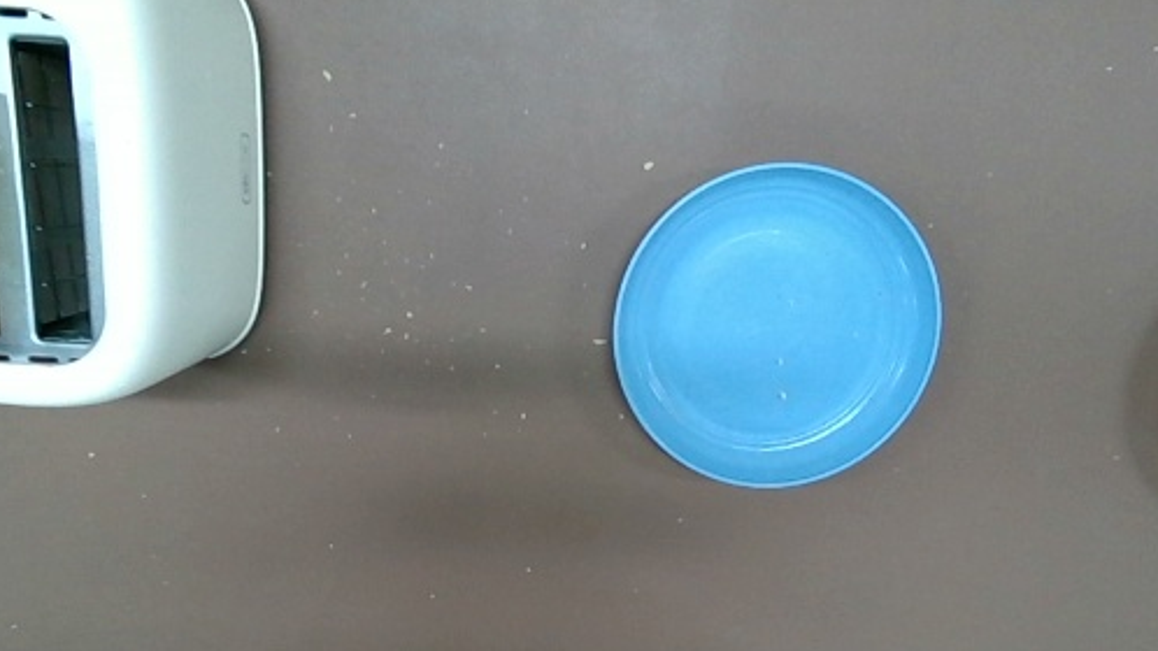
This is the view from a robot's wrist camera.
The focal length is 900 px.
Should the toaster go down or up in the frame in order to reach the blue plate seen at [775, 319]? down
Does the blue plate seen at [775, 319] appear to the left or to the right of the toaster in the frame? right
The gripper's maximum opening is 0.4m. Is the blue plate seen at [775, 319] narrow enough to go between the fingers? yes
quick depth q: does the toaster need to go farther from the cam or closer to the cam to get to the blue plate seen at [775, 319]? farther
